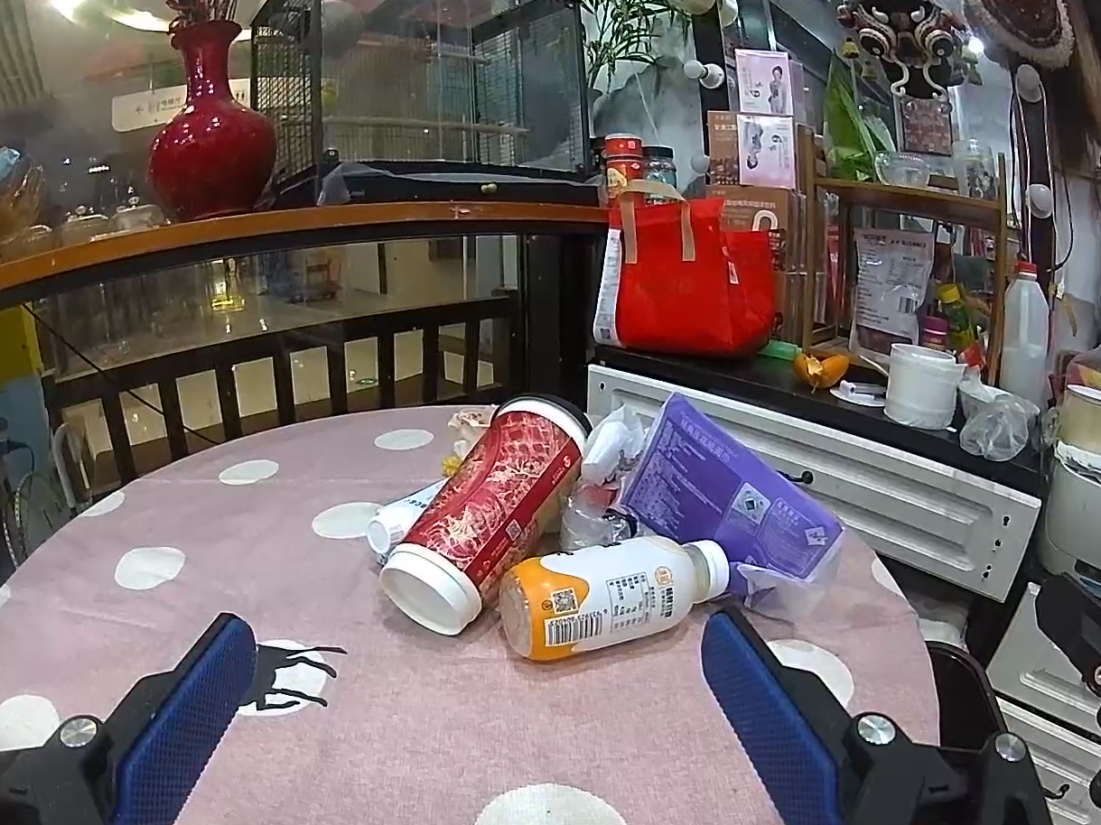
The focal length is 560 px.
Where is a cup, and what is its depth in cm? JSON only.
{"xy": [489, 503], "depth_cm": 33.7}
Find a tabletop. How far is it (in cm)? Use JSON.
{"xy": [389, 801], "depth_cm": 22.0}
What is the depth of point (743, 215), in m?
0.875
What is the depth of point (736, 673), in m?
0.096
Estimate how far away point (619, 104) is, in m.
1.173
